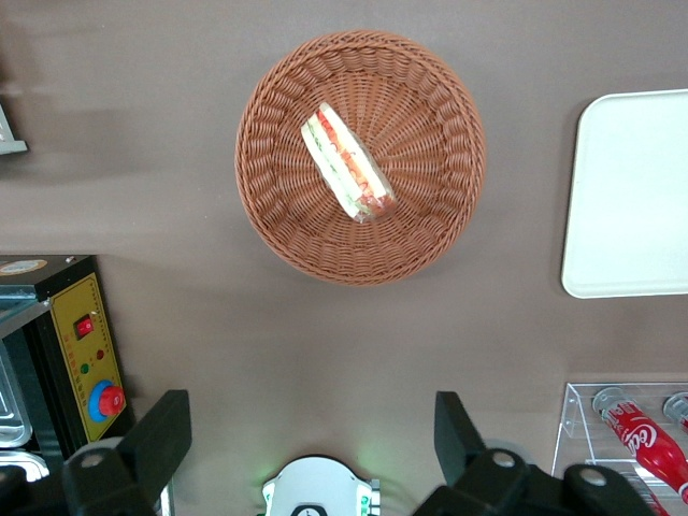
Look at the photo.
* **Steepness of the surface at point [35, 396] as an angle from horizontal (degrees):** 3 deg
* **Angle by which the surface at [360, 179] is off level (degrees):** 40 deg
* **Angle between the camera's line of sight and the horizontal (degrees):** 71 deg
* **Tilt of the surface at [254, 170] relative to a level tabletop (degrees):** 63 deg
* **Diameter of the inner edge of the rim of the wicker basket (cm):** 27 cm
